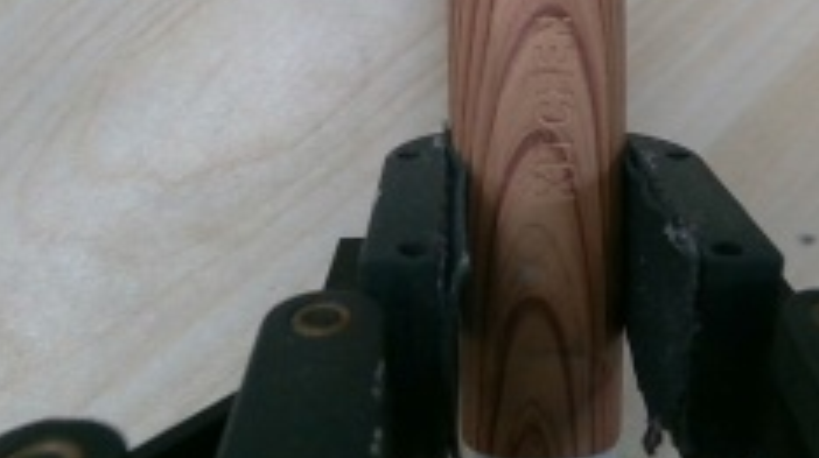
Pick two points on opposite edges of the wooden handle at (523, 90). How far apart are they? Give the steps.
Real span: about 1.9 cm
Edge pixels: (449, 90), (624, 90)
Apparent span = 624 - 449 = 175 px
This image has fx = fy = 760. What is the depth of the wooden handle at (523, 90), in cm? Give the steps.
Distance = focal length * real span / apparent span = 760 * 1.9 / 175 = 8.3 cm
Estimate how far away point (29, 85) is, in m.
0.122
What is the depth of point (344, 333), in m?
0.063
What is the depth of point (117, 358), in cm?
11.8
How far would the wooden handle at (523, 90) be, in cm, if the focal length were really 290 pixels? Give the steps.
Distance = focal length * real span / apparent span = 290 * 1.9 / 175 = 3.1 cm
